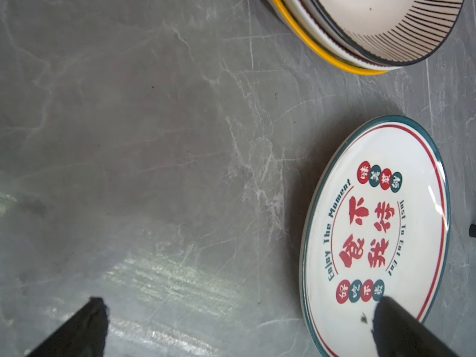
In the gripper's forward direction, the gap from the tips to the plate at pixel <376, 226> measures 0.127m.
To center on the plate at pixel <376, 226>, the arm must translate right.
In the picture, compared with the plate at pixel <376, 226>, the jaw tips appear lower.
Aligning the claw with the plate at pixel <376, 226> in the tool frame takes 0.117m right and 0.072m down.
